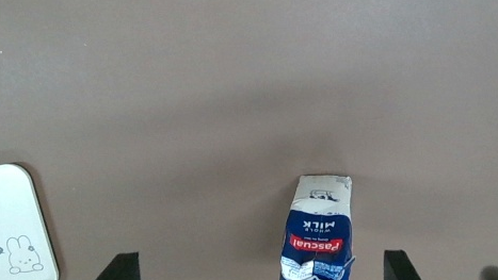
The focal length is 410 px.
How far sideways must you move the gripper to be aligned with the milk @ x=318, y=249?
Answer: Something like 1.7 inches right.
What forward distance along the gripper's pointing direction separates the fingertips from the milk @ x=318, y=249?
Answer: Something like 9.9 inches.
